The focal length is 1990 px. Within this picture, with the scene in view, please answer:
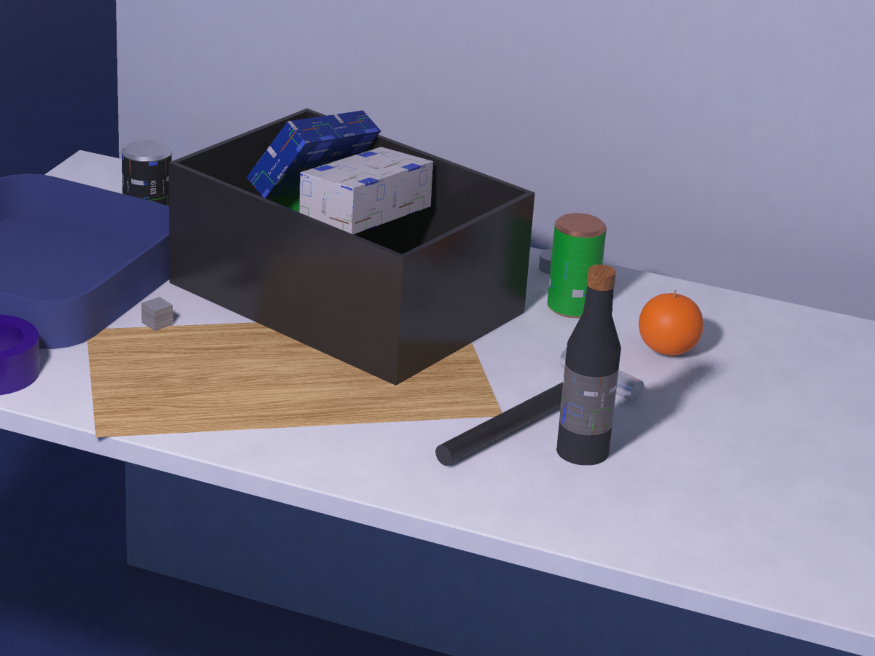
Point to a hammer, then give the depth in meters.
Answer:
(521, 418), 2.287 meters

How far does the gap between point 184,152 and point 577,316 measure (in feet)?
2.58

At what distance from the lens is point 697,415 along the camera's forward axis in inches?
92.68

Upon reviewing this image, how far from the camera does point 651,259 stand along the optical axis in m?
2.83

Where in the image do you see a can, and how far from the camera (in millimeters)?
[574, 261], 2510 millimeters

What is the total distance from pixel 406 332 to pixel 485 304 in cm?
15.8

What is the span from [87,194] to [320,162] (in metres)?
0.35

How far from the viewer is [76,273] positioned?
257.3 centimetres

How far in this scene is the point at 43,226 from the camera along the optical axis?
2.69m

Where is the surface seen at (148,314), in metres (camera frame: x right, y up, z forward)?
(-0.357, 0.017, 2.456)

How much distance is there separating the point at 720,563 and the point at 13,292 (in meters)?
0.98

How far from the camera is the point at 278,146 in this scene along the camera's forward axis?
247.7 centimetres

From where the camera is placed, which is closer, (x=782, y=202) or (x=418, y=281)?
(x=418, y=281)

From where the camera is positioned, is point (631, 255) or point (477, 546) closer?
point (477, 546)

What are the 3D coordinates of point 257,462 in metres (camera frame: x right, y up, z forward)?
(-0.200, -0.149, 2.206)

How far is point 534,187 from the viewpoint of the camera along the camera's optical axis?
9.338 ft

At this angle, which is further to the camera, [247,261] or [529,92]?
[529,92]

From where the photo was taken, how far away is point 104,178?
9.338 feet

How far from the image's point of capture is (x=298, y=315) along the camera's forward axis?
2438 mm
